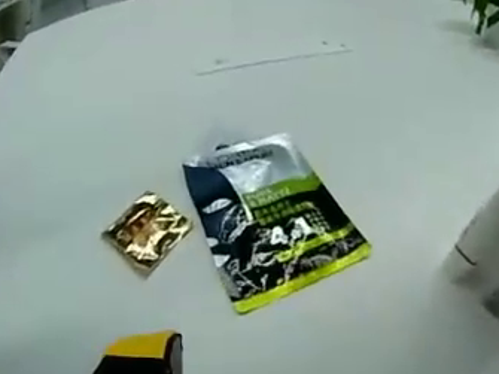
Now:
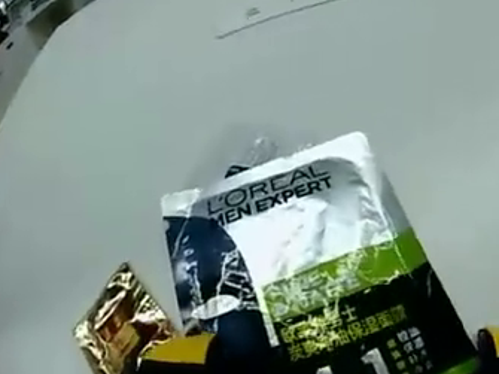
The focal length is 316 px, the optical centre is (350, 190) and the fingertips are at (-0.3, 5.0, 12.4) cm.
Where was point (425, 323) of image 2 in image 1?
[323, 209]
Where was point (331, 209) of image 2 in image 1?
[273, 164]
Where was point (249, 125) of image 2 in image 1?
[223, 129]
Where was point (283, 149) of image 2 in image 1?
[246, 139]
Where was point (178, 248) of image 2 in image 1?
[191, 180]
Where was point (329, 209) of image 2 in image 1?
[273, 164]
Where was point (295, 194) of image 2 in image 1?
[255, 157]
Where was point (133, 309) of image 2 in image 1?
[156, 213]
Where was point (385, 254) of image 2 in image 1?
[302, 182]
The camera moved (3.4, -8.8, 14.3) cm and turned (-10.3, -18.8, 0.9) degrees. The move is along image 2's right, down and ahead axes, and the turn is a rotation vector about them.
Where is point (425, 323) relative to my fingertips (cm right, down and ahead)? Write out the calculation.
Match in image 1: (323, 209)
Lens distortion: too large to triangulate
Depth ≈ 11.9 cm
Right of the camera ≈ 3.1 cm
Down from the camera ≈ 5.5 cm
From the fingertips = (right, down, depth) - fingertips = (3.1, 5.5, 11.9) - (-0.3, 5.0, 12.4) = (3.4, 0.5, -0.5) cm
If I closed now, would that point be between the fingertips? maybe
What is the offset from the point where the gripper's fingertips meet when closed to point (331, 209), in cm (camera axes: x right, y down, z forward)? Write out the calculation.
Match in image 1: (273, 164)
Lens distortion: small
Corrected for the turn = (273, 164) rotated by (10.3, 18.8, -0.9) degrees = (377, 107)
Disparity in y = 107 - 209 = -102 px
Pixels from centre = 107 - 190 = -83 px
Depth = (focal length × move down - pixels from centre × move ahead) / disparity = (316 × (-8.8) - (-83) × 14.3) / (-102) = (-2780.8 - (-1186.9)) / (-102) = -1593.9 / (-102) = 15.6 cm
Right of the camera = (x - centre x) × depth / focal length = (331 - 350) × 15.6 / 316 = -0.9 cm
Down from the camera = (y - centre y) × depth / focal length = (209 - 190) × 15.6 / 316 = 0.9 cm
From the fingertips = (right, down, depth) - fingertips = (-0.9, 0.9, 15.6) - (-0.3, 5.0, 12.4) = (-0.6, -4.1, 3.2) cm
If I closed now, would that point be between the fingertips? no
